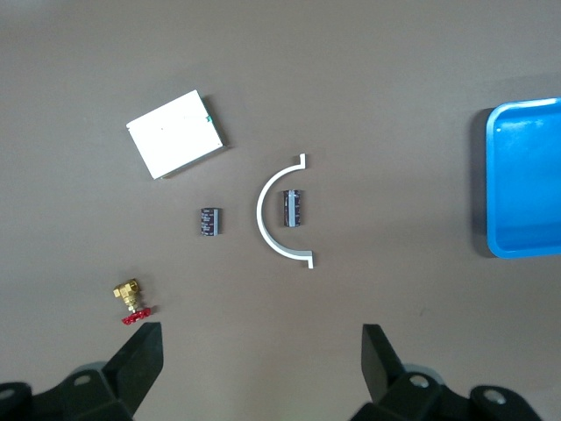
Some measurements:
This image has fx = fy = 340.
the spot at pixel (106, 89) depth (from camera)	22.9 in
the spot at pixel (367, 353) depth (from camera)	5.5 in
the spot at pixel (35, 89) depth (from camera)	22.9 in
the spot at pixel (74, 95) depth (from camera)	23.0 in
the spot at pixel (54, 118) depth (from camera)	23.2 in
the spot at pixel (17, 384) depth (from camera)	4.0 in
